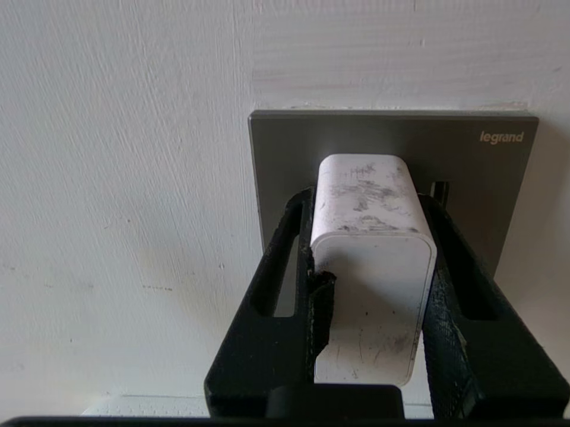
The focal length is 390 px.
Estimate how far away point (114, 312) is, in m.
0.17
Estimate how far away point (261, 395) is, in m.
0.06
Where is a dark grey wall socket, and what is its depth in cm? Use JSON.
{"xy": [483, 172], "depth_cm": 12.3}
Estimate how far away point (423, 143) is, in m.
0.12
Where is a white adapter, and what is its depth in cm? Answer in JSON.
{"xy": [367, 261], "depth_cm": 9.2}
